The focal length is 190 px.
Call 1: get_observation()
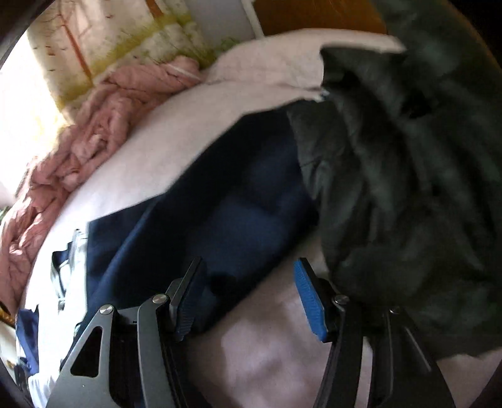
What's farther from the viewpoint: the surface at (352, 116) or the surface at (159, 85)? surface at (159, 85)
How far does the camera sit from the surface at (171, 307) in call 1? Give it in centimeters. 6.6
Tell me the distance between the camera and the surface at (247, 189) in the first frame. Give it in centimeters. 17.0
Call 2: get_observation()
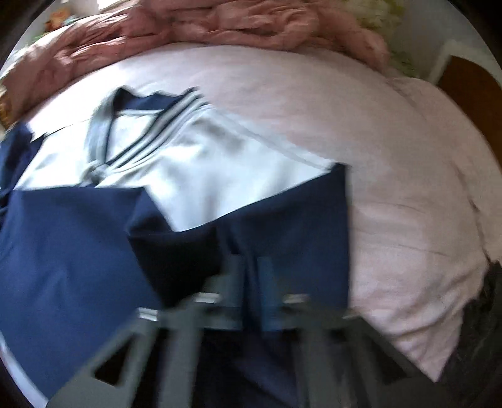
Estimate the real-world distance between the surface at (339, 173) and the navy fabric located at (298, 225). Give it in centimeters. 6.9
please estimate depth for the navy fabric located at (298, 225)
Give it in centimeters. 13.9
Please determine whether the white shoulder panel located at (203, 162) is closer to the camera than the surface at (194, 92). Yes
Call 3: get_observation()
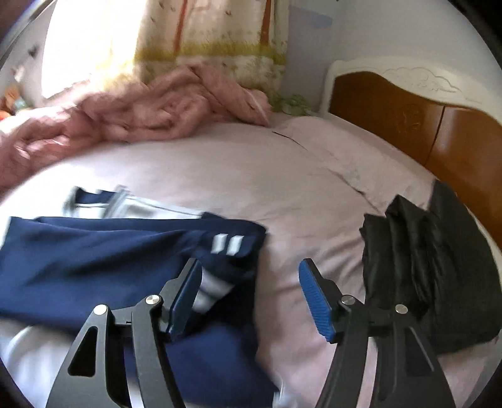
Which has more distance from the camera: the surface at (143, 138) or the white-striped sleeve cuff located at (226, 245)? surface at (143, 138)
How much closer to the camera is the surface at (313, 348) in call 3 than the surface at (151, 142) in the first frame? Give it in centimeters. 23.3
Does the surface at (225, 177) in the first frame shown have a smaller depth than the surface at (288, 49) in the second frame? Yes
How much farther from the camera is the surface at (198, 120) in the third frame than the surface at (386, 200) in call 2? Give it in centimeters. 41.8
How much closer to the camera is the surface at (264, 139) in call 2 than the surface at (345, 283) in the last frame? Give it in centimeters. 4.3
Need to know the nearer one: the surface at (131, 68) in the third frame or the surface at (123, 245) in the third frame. surface at (123, 245) in the third frame
